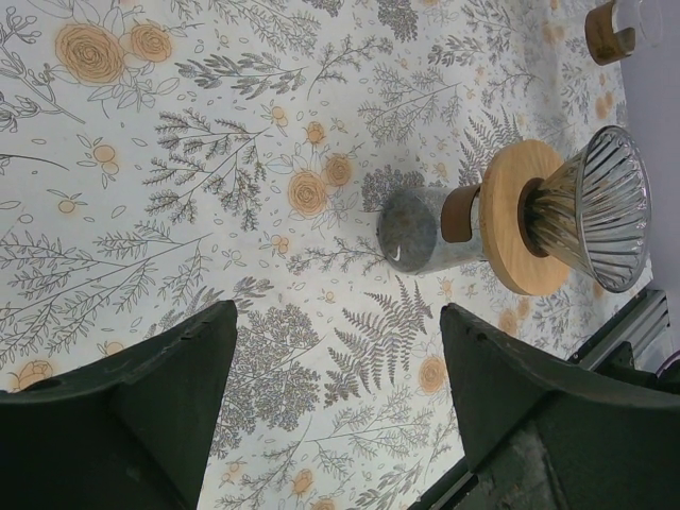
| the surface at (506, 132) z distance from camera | 0.54 metres. |
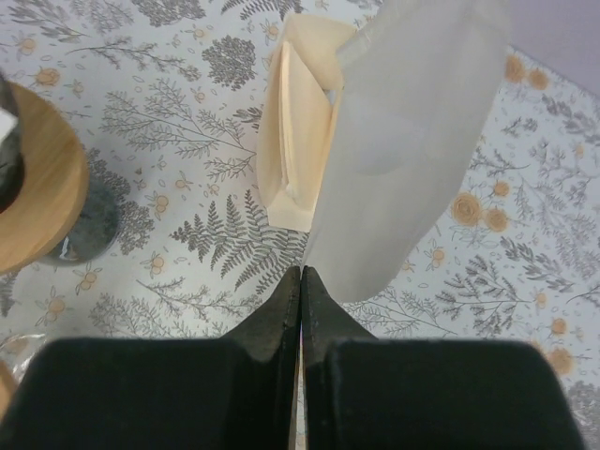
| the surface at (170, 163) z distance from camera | 0.37 metres. |
